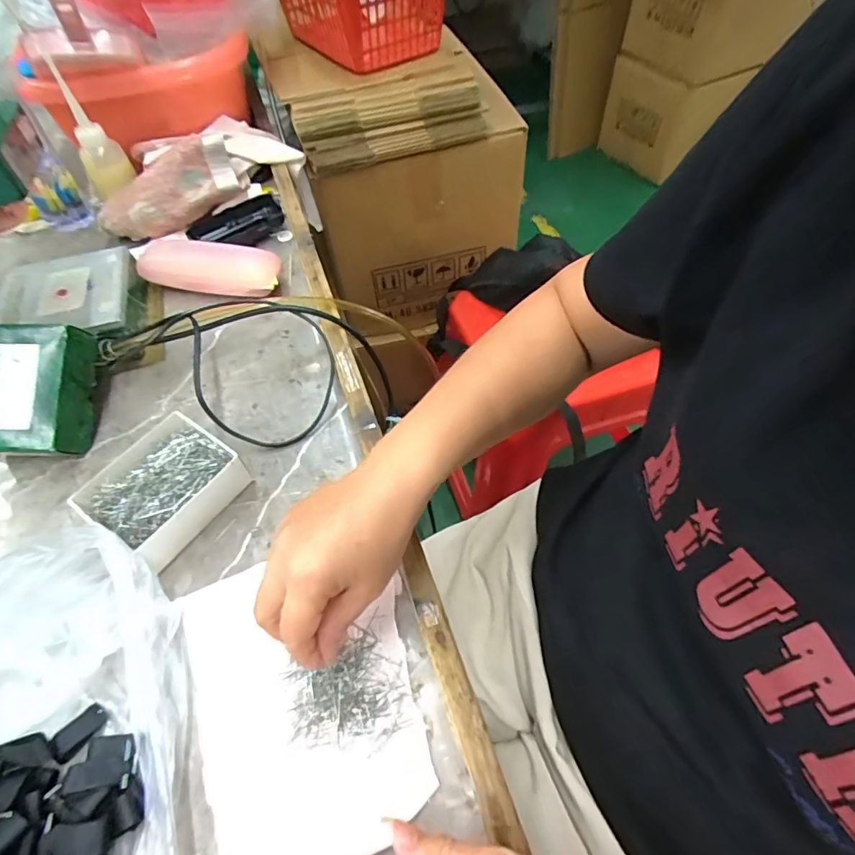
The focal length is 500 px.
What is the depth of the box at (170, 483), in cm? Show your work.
Opposite edges: (116, 535), (215, 436)
Actual size ≈ 10.8 cm
Size in the image = √((215 - 116)² + (535 - 436)²) = 140 px
Distance = focal length × actual size / size in the image = 500 × 10.8 / 140 = 38.6 cm
